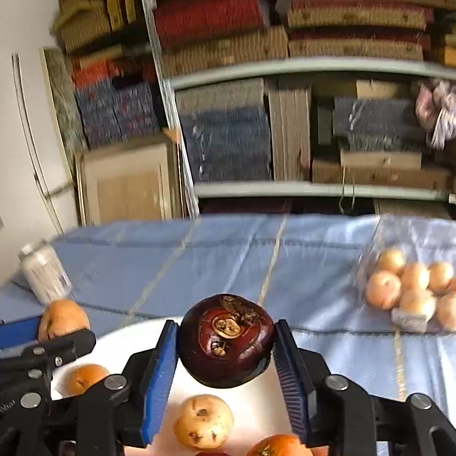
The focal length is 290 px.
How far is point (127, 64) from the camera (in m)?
1.301
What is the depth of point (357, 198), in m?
1.121
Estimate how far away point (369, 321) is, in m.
0.275
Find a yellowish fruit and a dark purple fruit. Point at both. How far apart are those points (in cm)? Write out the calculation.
Yellowish fruit: pixel (204, 421), depth ≈ 17.7 cm
Dark purple fruit: pixel (226, 340), depth ≈ 10.8 cm
Offset in the image plane ≈ 8.3 cm
Depth offset = 17.7 - 10.8 = 6.9 cm
Distance = √(offset in the image plane² + depth offset²) = √(8.3² + 6.9²) = 10.8 cm
